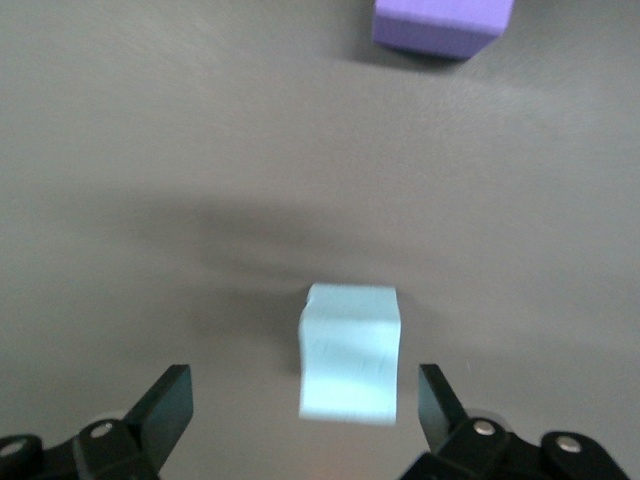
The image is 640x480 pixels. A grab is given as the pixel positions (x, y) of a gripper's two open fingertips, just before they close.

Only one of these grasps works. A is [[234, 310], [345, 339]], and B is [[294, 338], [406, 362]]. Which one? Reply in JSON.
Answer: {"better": "B", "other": "finger_hits_object"}

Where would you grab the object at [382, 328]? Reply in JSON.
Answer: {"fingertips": [[290, 341], [411, 347]]}

